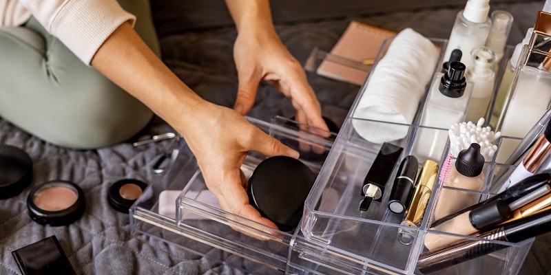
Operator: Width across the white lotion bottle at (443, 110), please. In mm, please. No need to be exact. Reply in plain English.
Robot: Somewhere near 45 mm.
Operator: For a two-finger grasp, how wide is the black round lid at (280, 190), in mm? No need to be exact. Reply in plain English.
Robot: That'd be about 77 mm.
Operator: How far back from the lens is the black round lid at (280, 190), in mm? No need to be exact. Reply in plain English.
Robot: Estimated at 983 mm.
